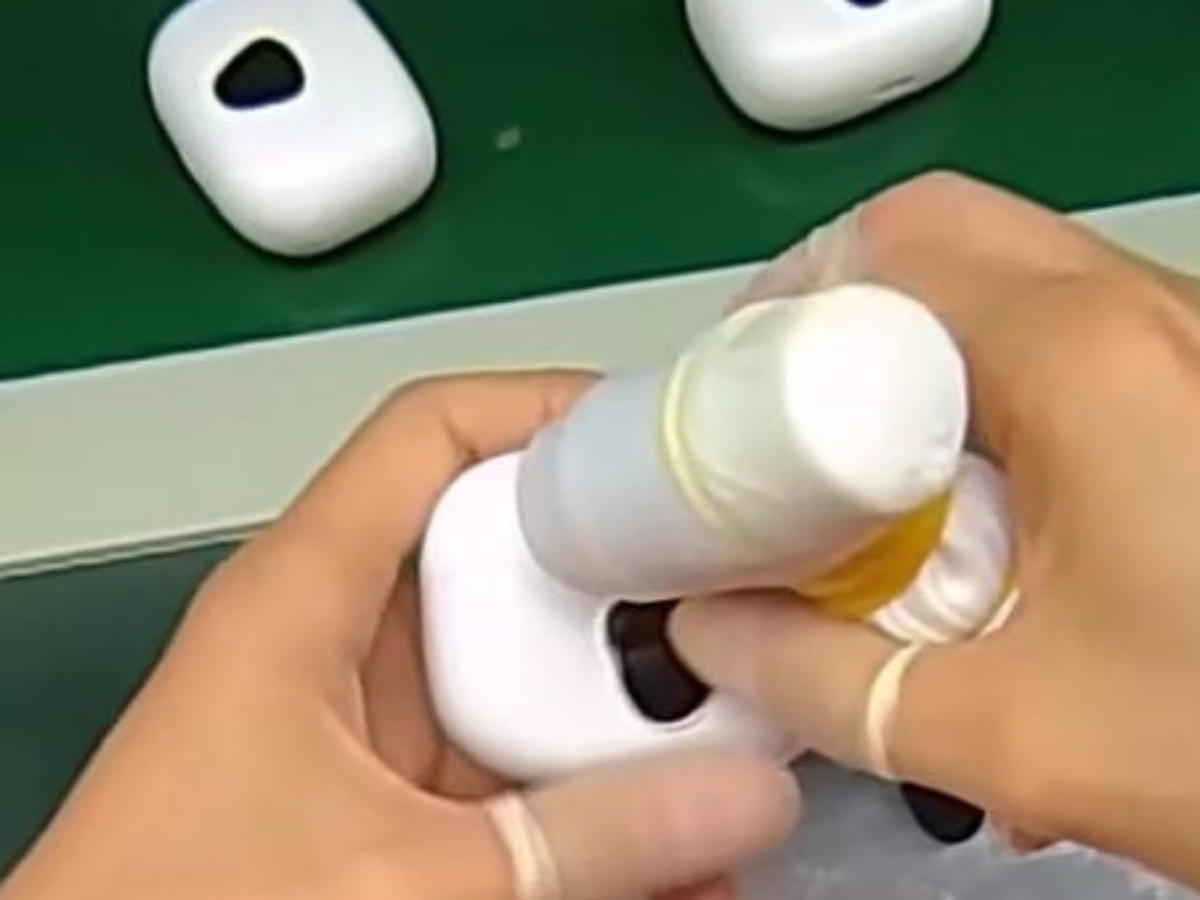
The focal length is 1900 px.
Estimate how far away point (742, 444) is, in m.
0.196
